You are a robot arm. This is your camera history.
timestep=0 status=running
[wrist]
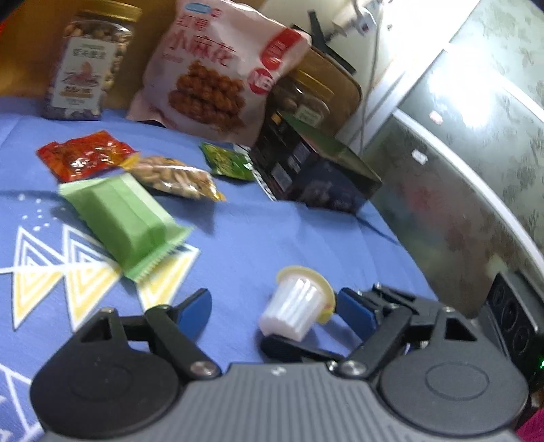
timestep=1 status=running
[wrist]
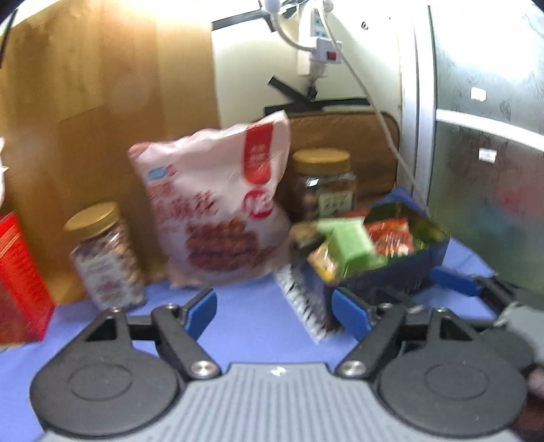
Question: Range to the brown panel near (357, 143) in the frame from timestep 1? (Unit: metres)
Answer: Depth: 0.456m.

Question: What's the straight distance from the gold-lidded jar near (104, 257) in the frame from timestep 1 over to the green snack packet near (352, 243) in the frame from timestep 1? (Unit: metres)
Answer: Straight line: 0.331m.

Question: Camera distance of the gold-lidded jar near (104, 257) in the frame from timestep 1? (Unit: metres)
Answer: It's 0.289m away.

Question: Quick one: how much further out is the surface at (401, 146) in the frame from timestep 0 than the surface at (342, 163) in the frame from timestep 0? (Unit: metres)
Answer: Roughly 0.239m.

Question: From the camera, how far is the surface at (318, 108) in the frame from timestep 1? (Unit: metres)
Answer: 0.411m or so.

